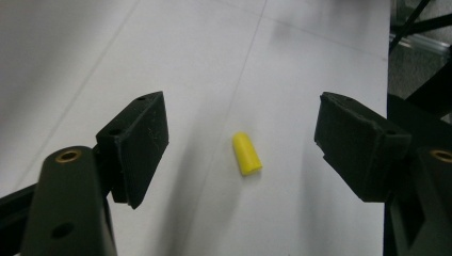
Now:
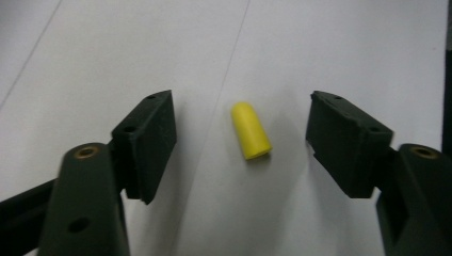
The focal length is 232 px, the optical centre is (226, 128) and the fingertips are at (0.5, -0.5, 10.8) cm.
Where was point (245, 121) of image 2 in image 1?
[242, 146]
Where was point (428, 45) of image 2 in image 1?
[374, 96]
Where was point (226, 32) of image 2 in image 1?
[229, 80]
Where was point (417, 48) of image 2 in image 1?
[367, 98]
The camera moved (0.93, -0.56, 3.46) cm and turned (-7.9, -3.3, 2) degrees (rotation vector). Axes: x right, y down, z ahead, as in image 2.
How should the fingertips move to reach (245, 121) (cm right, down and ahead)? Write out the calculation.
In image 1: (242, 146)
Lens distortion: small
Without the rotation = (242, 146) rotated by (7.9, 3.3, -2) degrees = (256, 113)
Parallax in x = 256 - 245 = 11 px
Pixels from centre = 256 - 226 = 30 px
Depth = (focal length * move right - pixels from centre * move ahead) / parallax = (232 * 0.93 - 30 * 3.46) / 11 = (215.76 - 103.8) / 11 = 111.96 / 11 = 10.2 cm
Right of the camera = (x - centre x) * depth / focal length = (245 - 226) * 10.2 / 232 = 0.8 cm
Down from the camera = (y - centre y) * depth / focal length = (121 - 128) * 10.2 / 232 = -0.3 cm
From the fingertips = (right, down, depth) - fingertips = (0.8, -0.3, 10.2) - (0.5, -0.5, 10.8) = (0.3, 0.2, -0.6) cm
Would the fingertips close on that exact spot? yes
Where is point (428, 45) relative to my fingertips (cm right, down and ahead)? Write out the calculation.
In image 1: (374, 96)
Lens distortion: small
Without the rotation = (374, 96) rotated by (7.9, 3.3, -2) degrees = (397, 55)
Parallax in x = 397 - 428 = -31 px
Pixels from centre = 397 - 226 = 171 px
Depth = (focal length * move right - pixels from centre * move ahead) / parallax = (232 * 0.93 - 171 * 3.46) / (-31) = (215.76 - 591.66) / (-31) = -375.9 / (-31) = 12.1 cm
Right of the camera = (x - centre x) * depth / focal length = (428 - 226) * 12.1 / 232 = 10.5 cm
Down from the camera = (y - centre y) * depth / focal length = (45 - 128) * 12.1 / 232 = -4.3 cm
From the fingertips = (right, down, depth) - fingertips = (10.5, -4.3, 12.1) - (0.5, -0.5, 10.8) = (10.0, -3.8, 1.3) cm
Would the fingertips close on that exact spot? no
